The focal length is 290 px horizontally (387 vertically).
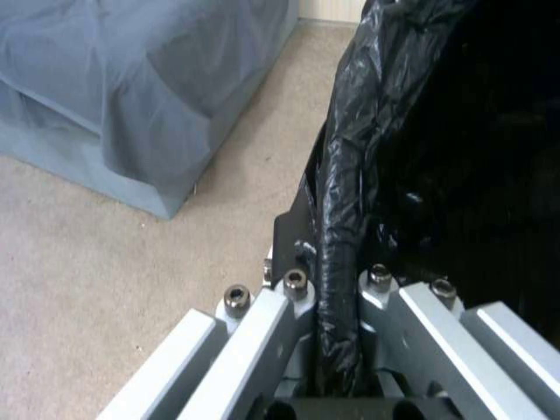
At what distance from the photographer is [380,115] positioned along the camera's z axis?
0.379 feet

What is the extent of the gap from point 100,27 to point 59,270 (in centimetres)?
38.7

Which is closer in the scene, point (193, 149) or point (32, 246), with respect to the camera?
point (193, 149)

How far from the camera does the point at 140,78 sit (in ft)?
1.38

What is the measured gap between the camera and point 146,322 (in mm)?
509

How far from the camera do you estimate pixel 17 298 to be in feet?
1.86

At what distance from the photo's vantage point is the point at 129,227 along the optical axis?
2.074ft

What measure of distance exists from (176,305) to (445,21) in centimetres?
51.4

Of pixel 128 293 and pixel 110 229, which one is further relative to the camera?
pixel 110 229

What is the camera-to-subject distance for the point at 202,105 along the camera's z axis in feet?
1.78

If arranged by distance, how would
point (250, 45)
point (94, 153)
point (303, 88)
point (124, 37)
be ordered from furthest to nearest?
1. point (303, 88)
2. point (250, 45)
3. point (94, 153)
4. point (124, 37)

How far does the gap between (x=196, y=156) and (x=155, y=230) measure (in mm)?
198

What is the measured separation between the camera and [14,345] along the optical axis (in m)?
0.52

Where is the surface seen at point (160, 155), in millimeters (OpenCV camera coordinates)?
(-205, -74, 483)

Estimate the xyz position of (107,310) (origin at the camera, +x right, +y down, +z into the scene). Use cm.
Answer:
(-32.6, 13.5, 53.1)

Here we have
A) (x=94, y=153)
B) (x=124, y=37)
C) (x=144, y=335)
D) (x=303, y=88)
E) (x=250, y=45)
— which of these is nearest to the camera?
(x=124, y=37)

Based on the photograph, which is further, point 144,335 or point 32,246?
point 32,246

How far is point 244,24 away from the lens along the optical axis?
2.079 ft

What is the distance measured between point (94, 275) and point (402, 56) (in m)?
0.65

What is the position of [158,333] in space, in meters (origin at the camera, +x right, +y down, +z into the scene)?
(-0.213, 0.157, 0.495)

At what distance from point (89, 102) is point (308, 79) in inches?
23.15

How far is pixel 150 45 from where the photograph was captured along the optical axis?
43.2 cm

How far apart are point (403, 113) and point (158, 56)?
428 mm
